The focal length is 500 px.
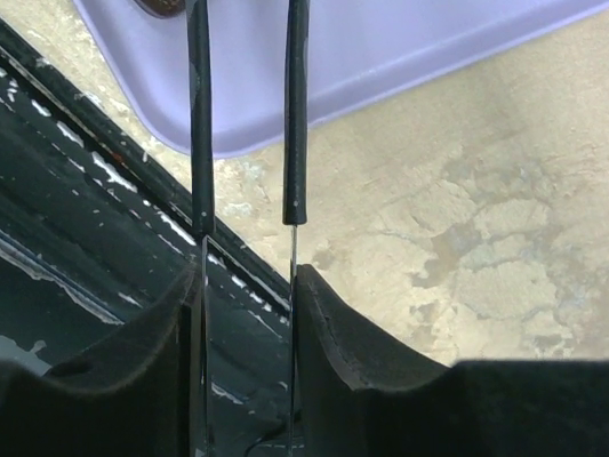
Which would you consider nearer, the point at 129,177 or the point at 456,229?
the point at 129,177

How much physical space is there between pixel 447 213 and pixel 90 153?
17.8 cm

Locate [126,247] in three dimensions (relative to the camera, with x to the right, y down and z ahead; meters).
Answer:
(-0.086, 0.009, 0.232)

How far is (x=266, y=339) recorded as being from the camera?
0.949 ft

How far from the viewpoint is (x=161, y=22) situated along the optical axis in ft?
0.59

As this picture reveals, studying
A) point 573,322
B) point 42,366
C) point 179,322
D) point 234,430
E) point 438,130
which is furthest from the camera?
point 573,322

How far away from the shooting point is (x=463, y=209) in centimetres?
26.8

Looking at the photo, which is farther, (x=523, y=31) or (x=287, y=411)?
(x=287, y=411)

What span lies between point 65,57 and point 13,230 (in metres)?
0.08

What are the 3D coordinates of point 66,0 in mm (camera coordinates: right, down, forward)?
(-86, -83, 171)

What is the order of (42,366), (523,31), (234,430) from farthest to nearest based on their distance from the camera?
(234,430) → (42,366) → (523,31)

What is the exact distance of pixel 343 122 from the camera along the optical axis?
22.4 cm

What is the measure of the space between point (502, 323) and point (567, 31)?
181 millimetres

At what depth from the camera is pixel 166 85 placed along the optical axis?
0.635 feet

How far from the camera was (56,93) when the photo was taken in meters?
0.19

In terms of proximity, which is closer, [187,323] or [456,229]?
[187,323]

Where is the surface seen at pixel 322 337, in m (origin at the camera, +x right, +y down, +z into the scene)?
(0.003, 0.019, 0.089)

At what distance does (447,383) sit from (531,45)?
22.4 cm

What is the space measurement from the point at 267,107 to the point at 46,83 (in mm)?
89

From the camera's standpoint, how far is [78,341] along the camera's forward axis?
0.829 feet

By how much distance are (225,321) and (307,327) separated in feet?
0.60

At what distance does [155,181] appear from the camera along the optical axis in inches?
8.63

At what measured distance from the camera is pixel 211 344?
281 millimetres
